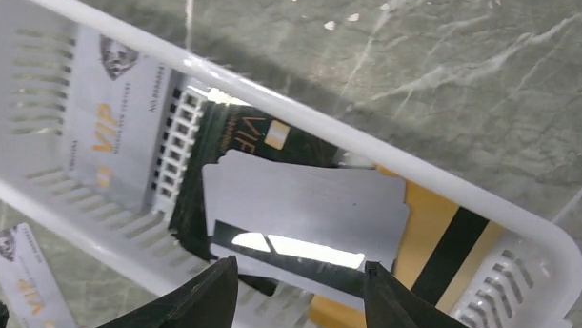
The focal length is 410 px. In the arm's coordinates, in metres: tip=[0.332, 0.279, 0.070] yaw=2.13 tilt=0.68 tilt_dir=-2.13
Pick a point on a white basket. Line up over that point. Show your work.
White basket: pixel (22, 23)
Where the gripper would land: (330, 236)
Error right in the picture ≈ -0.148 m
Error up in the picture ≈ 0.094 m
Picture right, in the arm's axes = (cos(yaw), sin(yaw)) = (cos(2.13), sin(2.13)) = (-0.531, 0.848)
Picture up, in the arm's axes = (-sin(yaw), cos(yaw)) = (-0.848, -0.531)
Move = error right × picture right + error up × picture up = -0.148 × (-0.531, 0.848) + 0.094 × (-0.848, -0.531) = (-0.001, -0.175) m
Goal = tip + move = (0.332, 0.279) + (-0.001, -0.175) = (0.331, 0.104) m
Distance to move = √((-0.001)² + (-0.175)²) = 0.175 m
Already lined up (within 0.02 m)? 0.175 ≥ 0.02, so no
